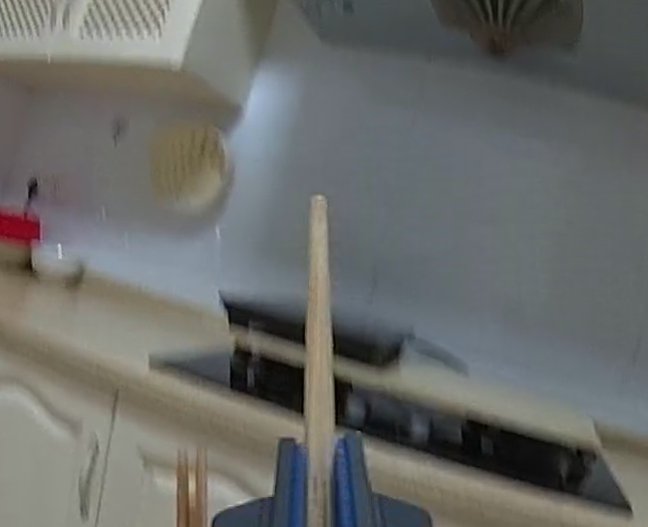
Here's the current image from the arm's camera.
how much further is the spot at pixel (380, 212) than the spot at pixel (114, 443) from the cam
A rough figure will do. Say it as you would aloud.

Fifty centimetres

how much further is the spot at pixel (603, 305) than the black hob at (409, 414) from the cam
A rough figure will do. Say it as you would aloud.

Thirty-four centimetres

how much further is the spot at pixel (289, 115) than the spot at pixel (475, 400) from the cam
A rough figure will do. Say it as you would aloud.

Fifty-four centimetres

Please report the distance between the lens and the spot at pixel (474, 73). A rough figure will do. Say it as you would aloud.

One hundred thirty-three centimetres

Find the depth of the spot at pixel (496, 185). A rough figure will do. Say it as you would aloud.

One hundred thirty-one centimetres

